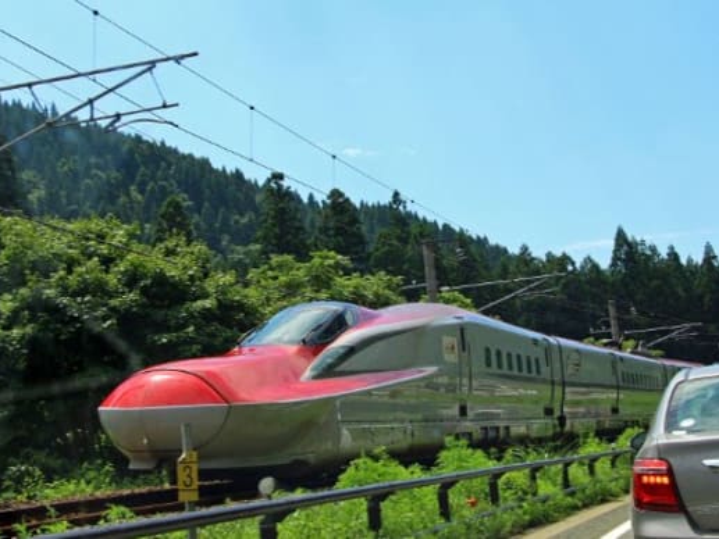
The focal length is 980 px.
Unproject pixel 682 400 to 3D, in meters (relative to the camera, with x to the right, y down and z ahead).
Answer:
(1.87, 0.76, 5.62)

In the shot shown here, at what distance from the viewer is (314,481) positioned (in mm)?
14618

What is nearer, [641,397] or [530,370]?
[530,370]

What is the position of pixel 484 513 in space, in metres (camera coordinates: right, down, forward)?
(1.23, 2.40, 9.59)

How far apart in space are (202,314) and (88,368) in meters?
3.37

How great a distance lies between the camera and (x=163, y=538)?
841 cm

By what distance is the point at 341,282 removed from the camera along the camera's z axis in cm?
4421

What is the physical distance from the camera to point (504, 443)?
19.5 m

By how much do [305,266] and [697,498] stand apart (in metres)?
40.4

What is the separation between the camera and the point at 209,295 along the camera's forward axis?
90.5 ft

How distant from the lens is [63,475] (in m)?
22.7

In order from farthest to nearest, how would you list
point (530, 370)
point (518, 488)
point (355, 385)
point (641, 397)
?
point (641, 397) > point (530, 370) > point (355, 385) > point (518, 488)

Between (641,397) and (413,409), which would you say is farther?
(641,397)

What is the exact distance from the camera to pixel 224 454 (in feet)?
41.6

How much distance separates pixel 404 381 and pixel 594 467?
313 centimetres

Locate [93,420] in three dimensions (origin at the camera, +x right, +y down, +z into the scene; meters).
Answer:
(-6.82, 3.88, 25.24)

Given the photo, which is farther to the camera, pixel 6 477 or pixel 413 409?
pixel 6 477

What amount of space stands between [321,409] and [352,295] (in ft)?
102

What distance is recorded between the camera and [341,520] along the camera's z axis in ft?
27.2

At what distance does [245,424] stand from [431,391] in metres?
4.08

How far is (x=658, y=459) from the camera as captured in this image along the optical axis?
5.12 m

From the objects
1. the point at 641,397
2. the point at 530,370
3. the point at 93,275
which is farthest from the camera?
the point at 641,397

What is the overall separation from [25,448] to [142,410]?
13539mm
